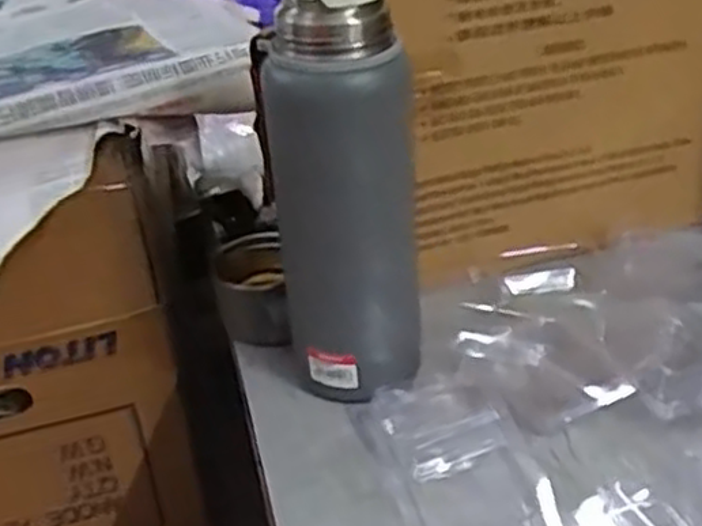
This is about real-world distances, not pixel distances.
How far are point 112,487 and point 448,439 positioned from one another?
0.379 m

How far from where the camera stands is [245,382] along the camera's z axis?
23.28 inches

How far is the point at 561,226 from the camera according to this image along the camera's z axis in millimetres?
679

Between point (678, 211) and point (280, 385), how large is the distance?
1.103 feet

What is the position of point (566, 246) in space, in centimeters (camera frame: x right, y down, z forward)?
(16.5, -1.2, 68.6)

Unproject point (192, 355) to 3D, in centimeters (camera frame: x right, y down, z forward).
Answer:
(-21.2, 12.4, 122.7)

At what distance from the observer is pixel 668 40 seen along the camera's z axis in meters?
0.623

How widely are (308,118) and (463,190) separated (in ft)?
0.625

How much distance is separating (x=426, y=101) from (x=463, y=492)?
0.252m

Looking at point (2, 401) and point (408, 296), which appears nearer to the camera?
point (408, 296)

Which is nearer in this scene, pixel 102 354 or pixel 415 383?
pixel 415 383

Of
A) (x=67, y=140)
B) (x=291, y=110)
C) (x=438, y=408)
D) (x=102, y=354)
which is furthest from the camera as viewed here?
(x=102, y=354)

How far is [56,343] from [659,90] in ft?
1.583

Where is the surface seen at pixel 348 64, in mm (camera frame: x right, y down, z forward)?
(-1, -100, 458)

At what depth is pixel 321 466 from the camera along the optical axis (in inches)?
20.89

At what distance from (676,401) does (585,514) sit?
0.099m

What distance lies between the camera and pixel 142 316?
2.302 feet

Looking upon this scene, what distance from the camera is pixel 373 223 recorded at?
52.5 centimetres

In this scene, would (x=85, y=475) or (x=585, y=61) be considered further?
(x=85, y=475)

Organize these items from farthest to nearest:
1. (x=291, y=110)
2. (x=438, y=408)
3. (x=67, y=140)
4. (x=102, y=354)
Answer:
(x=102, y=354) → (x=67, y=140) → (x=438, y=408) → (x=291, y=110)

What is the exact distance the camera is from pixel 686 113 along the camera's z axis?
0.652 m

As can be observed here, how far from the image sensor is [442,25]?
1.881 feet

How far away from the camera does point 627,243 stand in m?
0.687
